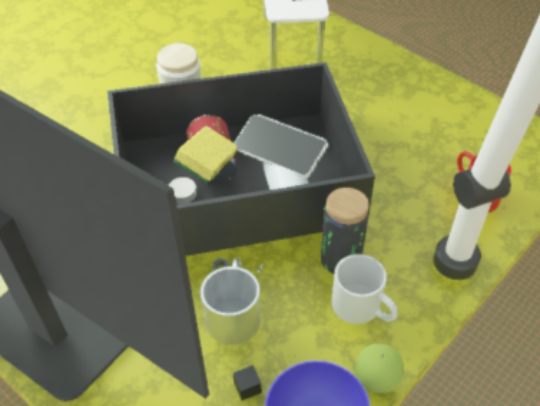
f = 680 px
Input: In this picture, how far from the camera is the mug @ (360, 281)? [millimeters] A rough figure will do.
Output: 1085 millimeters.
Input: please estimate depth for point (168, 95)
[millimeters] A rough figure will do.
Output: 1254 millimeters.
Input: Check whether point (212, 320) lies at a greater depth than point (204, 53). Return a boolean.
Output: False
Input: Distance of point (229, 327) from the lens? [millimeters] A rough figure will do.
Output: 985 millimeters.
Input: I want to know how far point (99, 88) is from the camera. [millimeters] A rough figure will do.
Output: 1421 millimeters.
Input: Estimate the camera's range to point (10, 333). [millimeters] A rough figure will do.
Output: 1029 millimeters.
